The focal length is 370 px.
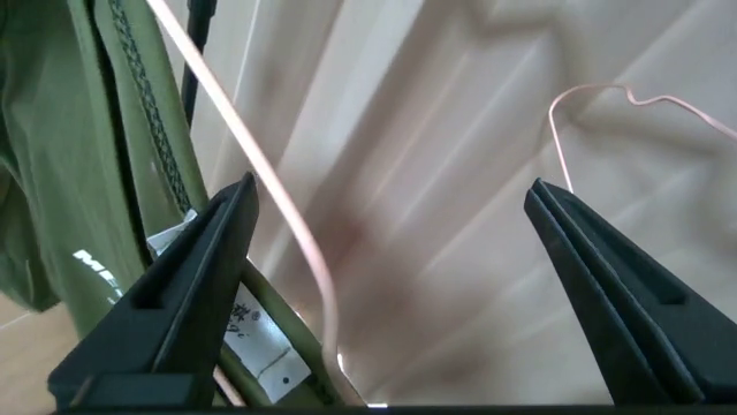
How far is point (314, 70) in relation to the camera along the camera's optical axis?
1.918 feet

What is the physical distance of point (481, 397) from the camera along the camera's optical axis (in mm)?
737

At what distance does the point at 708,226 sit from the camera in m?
0.393

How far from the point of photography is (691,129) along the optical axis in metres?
0.366

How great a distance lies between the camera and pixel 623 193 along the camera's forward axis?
426mm

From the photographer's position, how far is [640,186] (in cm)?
41.5

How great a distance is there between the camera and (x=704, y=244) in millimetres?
400

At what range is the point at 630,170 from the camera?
410mm

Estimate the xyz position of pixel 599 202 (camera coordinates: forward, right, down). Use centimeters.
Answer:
(44.5, 27.7, -0.7)

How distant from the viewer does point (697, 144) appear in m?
0.372
